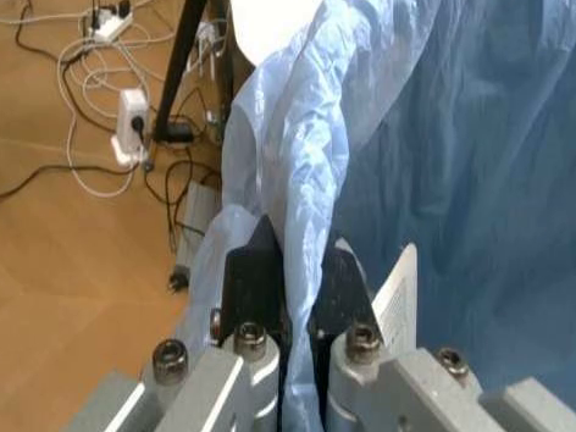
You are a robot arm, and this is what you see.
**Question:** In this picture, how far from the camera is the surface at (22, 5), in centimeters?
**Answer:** 133.9 centimeters or so.

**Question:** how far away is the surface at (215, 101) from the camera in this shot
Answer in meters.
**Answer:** Around 1.425 meters.

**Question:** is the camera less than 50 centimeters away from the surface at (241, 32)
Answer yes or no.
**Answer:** Yes.

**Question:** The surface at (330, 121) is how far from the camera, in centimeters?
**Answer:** That's 11.7 centimeters.

